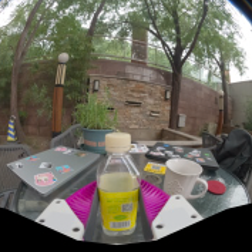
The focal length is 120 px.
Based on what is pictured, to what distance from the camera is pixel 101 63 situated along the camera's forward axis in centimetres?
319.4

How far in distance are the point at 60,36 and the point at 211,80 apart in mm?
5748

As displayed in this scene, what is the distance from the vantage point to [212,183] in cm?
31.1

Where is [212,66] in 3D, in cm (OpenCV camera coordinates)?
(402.0, -276.6, 405.3)

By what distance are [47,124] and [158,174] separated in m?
2.929

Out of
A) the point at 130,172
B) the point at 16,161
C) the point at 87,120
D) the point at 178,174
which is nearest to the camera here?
the point at 130,172

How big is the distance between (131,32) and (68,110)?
3.221 m

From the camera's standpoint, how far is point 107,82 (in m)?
3.247

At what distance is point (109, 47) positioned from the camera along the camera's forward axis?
3.177m

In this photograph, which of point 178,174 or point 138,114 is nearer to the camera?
point 178,174

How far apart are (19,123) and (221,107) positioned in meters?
6.789

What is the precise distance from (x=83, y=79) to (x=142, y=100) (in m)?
1.830

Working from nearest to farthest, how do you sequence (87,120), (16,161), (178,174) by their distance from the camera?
(178,174), (16,161), (87,120)

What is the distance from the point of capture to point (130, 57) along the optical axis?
3.382 metres

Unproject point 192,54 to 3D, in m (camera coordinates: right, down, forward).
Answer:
(2.721, -2.860, 3.786)

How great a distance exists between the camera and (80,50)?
88.14 inches

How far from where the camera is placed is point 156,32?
3271 millimetres

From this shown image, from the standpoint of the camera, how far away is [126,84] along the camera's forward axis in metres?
3.397

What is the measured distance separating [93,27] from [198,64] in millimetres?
4109

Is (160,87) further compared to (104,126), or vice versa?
(160,87)

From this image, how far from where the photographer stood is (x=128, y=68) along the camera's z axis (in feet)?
11.227

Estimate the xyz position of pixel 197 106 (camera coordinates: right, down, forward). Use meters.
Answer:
(2.743, -0.787, 4.170)

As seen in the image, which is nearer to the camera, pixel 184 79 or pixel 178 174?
pixel 178 174
